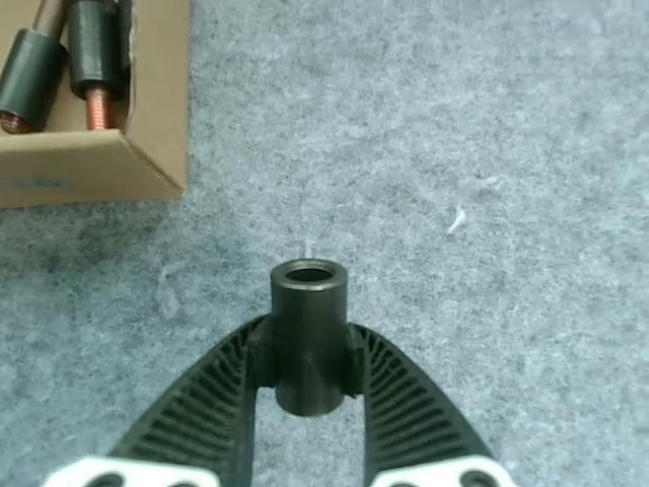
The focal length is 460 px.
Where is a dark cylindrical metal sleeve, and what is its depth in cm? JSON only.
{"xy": [309, 288], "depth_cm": 10.4}
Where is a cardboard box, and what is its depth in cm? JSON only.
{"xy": [64, 164], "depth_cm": 14.1}
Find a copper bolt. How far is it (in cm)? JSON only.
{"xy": [97, 96], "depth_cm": 17.3}
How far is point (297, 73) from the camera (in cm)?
18.7
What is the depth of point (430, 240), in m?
0.173
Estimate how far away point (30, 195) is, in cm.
16.6
